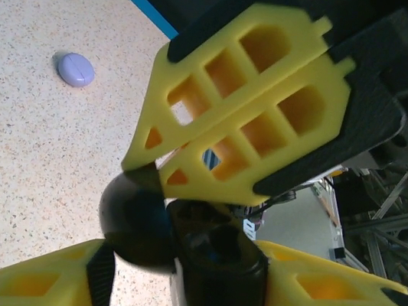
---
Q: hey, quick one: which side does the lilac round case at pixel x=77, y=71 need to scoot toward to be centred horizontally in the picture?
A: right
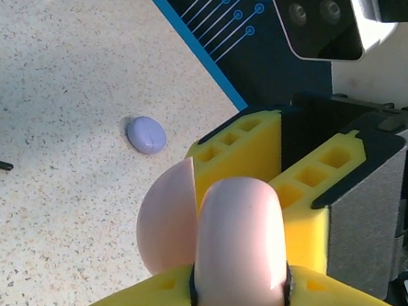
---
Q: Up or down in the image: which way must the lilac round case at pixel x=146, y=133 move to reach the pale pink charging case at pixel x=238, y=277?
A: down
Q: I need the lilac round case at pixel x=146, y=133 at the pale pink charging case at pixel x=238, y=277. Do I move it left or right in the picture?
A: right
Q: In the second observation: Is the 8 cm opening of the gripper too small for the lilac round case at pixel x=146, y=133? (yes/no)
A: no
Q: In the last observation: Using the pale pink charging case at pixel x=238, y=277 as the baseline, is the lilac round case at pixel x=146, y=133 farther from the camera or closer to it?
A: farther
